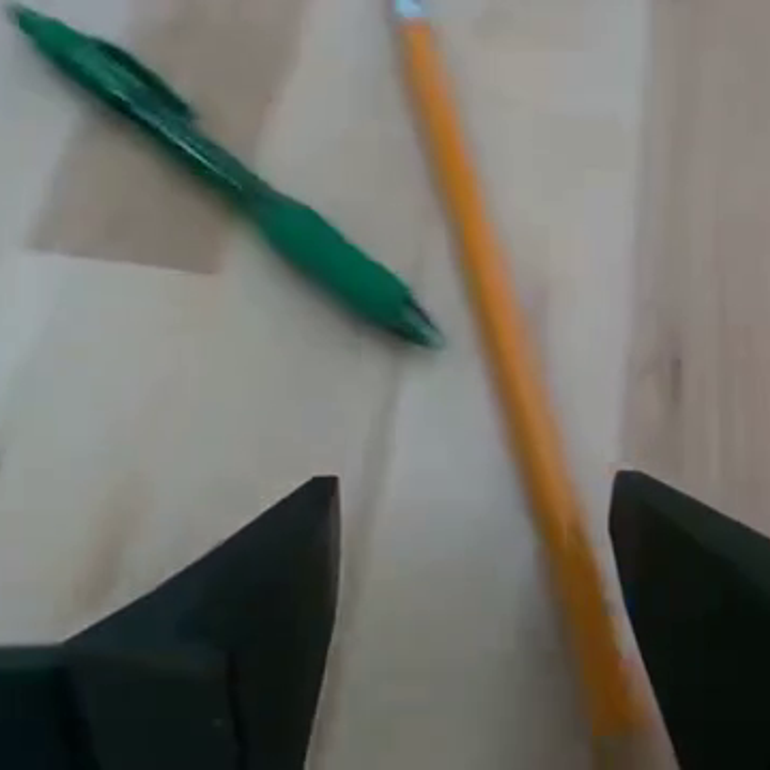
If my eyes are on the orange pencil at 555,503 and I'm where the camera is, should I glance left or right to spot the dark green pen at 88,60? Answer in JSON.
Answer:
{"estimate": "left"}
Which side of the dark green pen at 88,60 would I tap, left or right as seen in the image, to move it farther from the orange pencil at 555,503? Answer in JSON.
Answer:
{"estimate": "right"}
